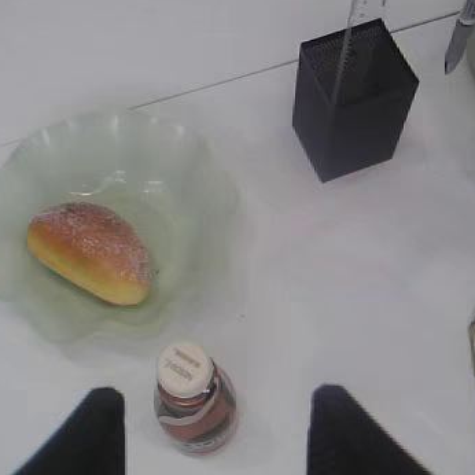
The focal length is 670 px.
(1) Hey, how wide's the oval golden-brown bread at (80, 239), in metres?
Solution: 0.065
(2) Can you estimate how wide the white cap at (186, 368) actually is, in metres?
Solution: 0.031
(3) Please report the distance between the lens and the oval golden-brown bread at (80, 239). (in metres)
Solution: 0.535
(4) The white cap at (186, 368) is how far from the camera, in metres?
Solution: 0.384
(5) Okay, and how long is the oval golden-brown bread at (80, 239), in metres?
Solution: 0.108
